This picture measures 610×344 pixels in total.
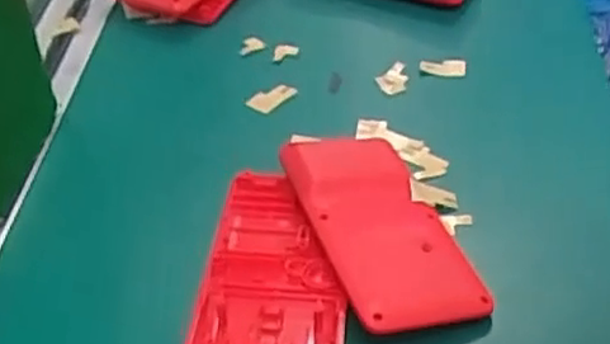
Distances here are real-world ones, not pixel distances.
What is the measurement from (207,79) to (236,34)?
0.038 metres

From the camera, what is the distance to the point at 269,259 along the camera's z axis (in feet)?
1.218

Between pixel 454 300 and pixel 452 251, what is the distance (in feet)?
0.114

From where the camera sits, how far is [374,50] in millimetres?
517

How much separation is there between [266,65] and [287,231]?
150mm

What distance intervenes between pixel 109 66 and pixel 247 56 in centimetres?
7.9

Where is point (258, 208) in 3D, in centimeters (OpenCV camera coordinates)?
(-2.2, 1.8, 40.0)

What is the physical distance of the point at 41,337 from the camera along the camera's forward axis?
560 mm

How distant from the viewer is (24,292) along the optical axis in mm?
555

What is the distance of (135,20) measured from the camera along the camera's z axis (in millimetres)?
545

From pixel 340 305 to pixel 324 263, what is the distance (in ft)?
0.075

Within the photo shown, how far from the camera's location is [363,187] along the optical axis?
1.288ft

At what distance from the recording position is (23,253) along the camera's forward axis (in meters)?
0.549

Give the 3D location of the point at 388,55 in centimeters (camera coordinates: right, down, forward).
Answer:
(5.1, -7.0, 51.1)

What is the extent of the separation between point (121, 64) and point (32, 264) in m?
0.145

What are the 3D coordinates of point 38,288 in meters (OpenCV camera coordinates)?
(-0.170, 0.075, 0.555)

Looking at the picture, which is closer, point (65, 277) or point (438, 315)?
point (438, 315)

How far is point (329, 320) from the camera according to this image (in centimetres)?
34.5

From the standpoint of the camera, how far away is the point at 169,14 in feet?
1.756

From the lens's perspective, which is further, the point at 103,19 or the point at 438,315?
the point at 103,19
